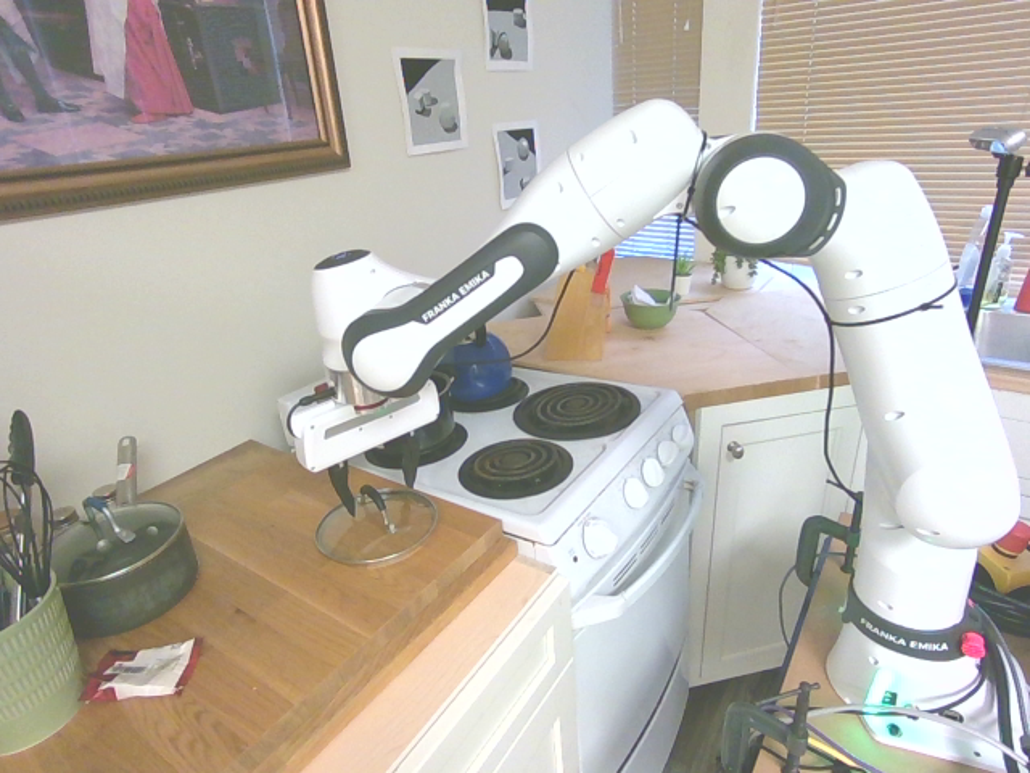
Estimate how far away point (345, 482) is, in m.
0.842
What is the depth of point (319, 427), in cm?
78.2
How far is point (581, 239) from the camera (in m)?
0.621
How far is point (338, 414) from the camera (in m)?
0.794
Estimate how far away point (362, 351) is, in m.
0.650
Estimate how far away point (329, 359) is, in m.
0.773
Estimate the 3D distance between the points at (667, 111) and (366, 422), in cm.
50.8
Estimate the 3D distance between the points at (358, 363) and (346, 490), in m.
0.259
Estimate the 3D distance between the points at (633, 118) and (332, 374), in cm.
44.7
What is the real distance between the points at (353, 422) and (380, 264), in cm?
20.8
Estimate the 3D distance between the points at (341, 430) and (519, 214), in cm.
36.6
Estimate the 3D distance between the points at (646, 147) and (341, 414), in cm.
47.3
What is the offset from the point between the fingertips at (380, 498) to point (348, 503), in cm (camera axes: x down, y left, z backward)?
-0.2, 3.4, 4.6
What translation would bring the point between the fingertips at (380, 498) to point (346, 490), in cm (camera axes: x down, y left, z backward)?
-2.1, 3.3, 5.6
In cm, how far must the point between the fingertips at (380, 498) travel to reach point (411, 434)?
10.5
